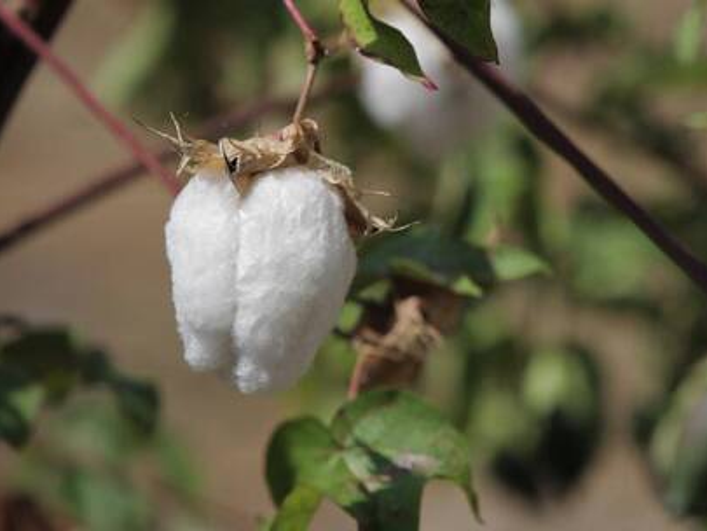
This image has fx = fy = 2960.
> What would a ruler say the dried brown husk at <271, 159> is, lengthwise?
[1] 0.11 m
[2] 0.06 m
2
> Along the viewing direction, how far away is the dried brown husk at <271, 159>?
[1] 0.70 m
[2] 3.14 m
[3] 1.90 m
[4] 1.15 m
1
> Work out how far the fluffy cotton lock at <259, 273> is from the camera's viewpoint.
[1] 0.69 m
[2] 1.05 m
1
